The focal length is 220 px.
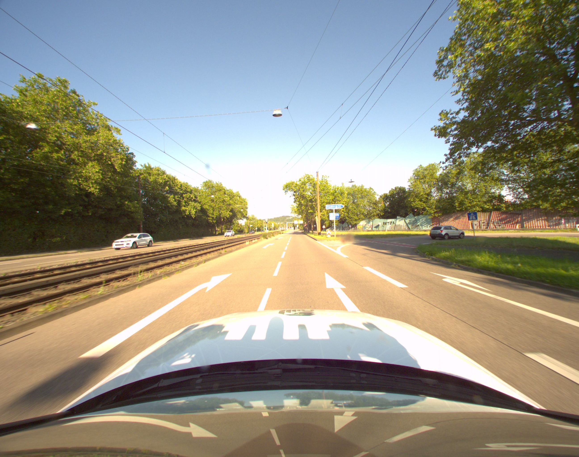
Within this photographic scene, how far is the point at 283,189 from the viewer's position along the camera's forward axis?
153 ft

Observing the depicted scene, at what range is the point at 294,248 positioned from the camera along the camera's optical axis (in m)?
17.3

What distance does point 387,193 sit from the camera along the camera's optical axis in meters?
77.4

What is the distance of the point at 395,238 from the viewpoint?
3095cm

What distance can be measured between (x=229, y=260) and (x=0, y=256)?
2386cm

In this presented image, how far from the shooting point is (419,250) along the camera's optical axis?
1420 centimetres

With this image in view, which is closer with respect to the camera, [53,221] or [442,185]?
[53,221]

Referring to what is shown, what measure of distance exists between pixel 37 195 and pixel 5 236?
4313 millimetres

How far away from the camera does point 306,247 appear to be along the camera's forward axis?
1764cm

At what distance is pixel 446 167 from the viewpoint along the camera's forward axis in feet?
45.6

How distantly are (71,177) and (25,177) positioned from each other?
320cm

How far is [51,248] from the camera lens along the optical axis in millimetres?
23128

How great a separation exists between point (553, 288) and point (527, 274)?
2.58ft

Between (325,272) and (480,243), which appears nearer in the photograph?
(325,272)

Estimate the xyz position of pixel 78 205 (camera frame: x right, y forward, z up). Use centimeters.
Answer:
(-2531, 2553, 253)

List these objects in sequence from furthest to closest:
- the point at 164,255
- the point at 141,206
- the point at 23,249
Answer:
the point at 141,206, the point at 23,249, the point at 164,255

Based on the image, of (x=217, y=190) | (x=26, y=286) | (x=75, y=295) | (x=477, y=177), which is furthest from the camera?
(x=217, y=190)

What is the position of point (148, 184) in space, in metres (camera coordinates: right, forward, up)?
(-29.95, 44.72, 8.77)

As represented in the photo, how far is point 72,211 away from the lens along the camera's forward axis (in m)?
24.3

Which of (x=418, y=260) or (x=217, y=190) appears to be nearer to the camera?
(x=418, y=260)

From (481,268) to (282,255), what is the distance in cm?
880

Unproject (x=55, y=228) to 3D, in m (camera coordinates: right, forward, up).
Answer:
(-25.97, 23.58, -0.17)

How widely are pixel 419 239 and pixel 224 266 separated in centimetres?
2601
